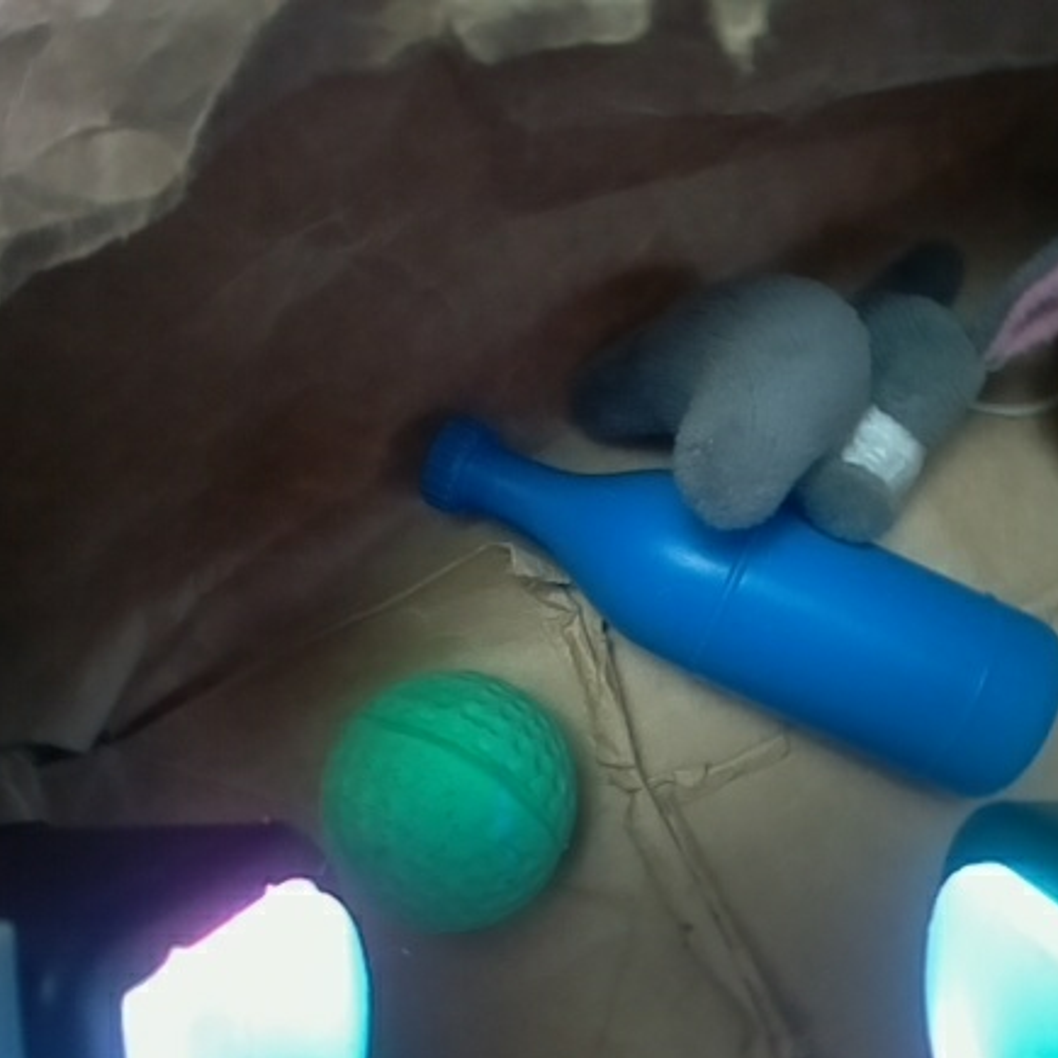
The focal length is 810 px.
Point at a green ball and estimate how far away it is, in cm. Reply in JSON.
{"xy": [451, 796], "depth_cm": 12.5}
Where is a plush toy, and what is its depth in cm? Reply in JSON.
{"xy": [786, 387], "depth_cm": 11.6}
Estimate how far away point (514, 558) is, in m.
0.164
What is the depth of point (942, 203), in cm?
16.4
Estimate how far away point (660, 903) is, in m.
0.155
